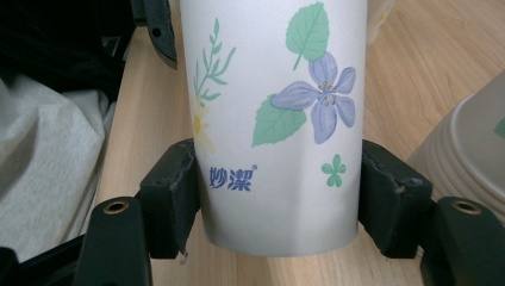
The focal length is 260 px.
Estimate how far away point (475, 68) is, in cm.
26.9
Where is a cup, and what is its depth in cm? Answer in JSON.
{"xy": [274, 51], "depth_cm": 6.6}
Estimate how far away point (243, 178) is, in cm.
7.3
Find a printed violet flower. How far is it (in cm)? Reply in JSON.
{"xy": [297, 98], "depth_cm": 6.8}
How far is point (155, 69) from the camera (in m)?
0.30
